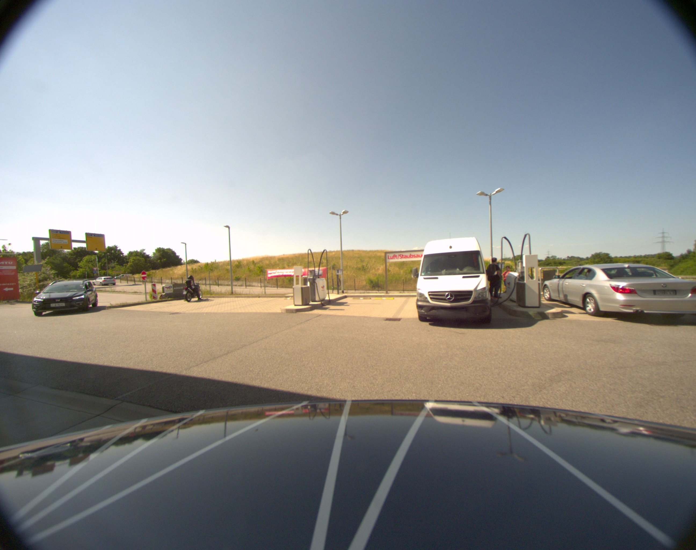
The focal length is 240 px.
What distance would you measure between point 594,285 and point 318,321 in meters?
8.23

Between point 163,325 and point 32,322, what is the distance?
7089 mm

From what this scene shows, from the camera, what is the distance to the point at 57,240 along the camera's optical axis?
37.4 meters

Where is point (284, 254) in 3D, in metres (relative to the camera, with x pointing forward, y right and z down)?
(65.73, -17.39, -6.30)

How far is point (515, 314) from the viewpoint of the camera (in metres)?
7.30

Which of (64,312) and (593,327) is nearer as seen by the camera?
(593,327)

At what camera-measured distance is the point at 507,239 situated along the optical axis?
8.95 m

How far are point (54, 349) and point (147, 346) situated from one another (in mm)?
2379

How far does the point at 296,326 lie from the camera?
7.77 metres

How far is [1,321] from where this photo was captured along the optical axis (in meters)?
11.0

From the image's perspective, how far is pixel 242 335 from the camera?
691cm

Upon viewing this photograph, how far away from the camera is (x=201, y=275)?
48.9 m

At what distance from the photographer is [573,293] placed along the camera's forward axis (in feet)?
25.7

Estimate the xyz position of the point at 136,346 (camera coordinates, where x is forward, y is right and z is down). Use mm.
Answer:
(6150, -5356, 1734)

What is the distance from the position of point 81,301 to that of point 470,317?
17.7 metres

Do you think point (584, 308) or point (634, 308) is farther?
point (584, 308)

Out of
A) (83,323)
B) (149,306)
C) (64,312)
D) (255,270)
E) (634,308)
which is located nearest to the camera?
(634,308)

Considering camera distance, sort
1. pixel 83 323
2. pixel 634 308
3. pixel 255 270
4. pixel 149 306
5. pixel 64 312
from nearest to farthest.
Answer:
pixel 634 308
pixel 83 323
pixel 64 312
pixel 149 306
pixel 255 270

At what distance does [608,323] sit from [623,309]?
588 mm

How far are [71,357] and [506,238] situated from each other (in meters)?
13.0

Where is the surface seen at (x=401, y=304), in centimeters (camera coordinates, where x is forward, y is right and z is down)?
(1104, 234, 123)

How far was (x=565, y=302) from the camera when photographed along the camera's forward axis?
8.56 metres
